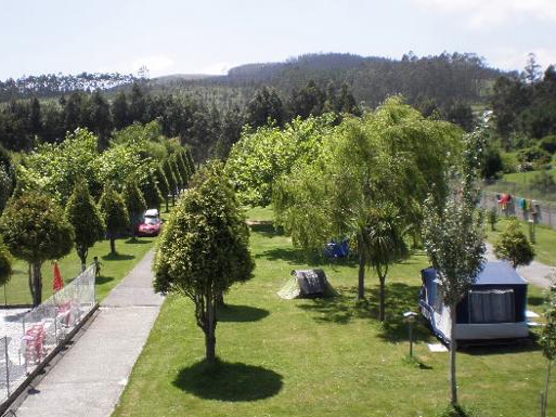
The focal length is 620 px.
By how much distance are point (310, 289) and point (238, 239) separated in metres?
9.08

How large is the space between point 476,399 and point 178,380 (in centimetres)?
706

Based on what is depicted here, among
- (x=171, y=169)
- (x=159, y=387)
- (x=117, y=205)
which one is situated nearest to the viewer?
(x=159, y=387)

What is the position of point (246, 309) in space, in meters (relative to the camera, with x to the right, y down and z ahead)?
(-1.14, 3.65, 22.45)

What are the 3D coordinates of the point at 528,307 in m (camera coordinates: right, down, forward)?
(8.85, 3.49, 22.19)

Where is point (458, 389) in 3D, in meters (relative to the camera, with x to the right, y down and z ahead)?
(4.28, 4.28, 14.80)

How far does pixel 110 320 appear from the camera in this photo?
69.6ft

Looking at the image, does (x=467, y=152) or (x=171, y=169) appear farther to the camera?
(x=171, y=169)

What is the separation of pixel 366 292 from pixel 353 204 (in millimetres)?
5318

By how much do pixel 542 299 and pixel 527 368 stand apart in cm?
792

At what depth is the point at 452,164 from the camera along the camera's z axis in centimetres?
2280

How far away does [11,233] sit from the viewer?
67.5 feet

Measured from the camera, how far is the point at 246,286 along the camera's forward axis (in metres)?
26.5

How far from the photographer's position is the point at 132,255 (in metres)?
35.0

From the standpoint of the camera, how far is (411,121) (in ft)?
75.4

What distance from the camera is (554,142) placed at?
78747mm

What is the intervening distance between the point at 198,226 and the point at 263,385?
4.15m

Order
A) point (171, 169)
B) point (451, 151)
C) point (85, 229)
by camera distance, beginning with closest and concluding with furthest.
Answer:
point (451, 151), point (85, 229), point (171, 169)

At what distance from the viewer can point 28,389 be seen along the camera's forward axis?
579 inches

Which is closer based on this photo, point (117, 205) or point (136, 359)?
point (136, 359)

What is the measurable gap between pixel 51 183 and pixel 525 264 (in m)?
30.5

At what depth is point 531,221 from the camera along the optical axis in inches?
1621

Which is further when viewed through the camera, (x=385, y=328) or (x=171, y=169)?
(x=171, y=169)
